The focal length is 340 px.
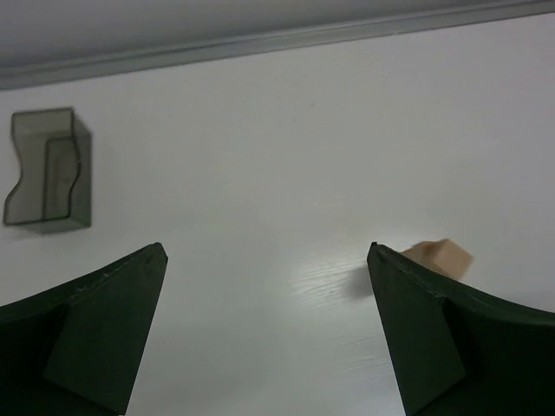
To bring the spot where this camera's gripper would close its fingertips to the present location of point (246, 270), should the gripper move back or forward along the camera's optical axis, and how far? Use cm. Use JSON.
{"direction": "forward", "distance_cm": 32.1}

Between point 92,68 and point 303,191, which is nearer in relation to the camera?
point 303,191

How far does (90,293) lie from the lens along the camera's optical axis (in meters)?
0.09

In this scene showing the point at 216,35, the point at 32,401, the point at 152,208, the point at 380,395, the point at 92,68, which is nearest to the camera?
the point at 32,401

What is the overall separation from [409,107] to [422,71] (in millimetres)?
80

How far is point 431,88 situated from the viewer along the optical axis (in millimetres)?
573

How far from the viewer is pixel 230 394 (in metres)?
0.42

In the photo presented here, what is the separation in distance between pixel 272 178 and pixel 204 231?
12.7 centimetres

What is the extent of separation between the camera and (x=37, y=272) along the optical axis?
0.46m

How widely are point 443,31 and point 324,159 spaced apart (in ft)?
1.14

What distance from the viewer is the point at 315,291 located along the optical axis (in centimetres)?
46.7

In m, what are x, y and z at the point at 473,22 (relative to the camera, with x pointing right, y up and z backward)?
(0.357, 0.344, -0.621)

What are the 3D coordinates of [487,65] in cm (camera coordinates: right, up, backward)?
(36.5, 25.2, -59.3)

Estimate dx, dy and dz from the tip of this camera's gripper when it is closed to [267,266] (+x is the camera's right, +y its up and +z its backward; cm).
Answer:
(-1.2, -6.3, -32.4)

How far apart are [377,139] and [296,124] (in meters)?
0.13

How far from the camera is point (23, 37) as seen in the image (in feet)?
1.75

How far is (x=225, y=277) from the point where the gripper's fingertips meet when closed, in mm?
334

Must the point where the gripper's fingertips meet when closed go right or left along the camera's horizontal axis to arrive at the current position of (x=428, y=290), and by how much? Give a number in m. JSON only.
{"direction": "right", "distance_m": 0.046}

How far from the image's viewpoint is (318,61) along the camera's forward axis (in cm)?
57.7

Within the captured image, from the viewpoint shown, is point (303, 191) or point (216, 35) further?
point (216, 35)

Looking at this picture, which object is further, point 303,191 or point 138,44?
point 138,44

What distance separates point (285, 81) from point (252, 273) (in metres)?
0.32

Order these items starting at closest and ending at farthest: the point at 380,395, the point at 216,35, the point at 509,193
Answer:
the point at 380,395, the point at 509,193, the point at 216,35

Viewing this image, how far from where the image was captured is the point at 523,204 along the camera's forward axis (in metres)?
0.52

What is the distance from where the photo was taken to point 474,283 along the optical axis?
48.0cm

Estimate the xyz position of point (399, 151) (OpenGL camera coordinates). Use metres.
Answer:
(0.187, 0.090, -0.535)

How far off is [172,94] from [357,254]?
0.38 meters
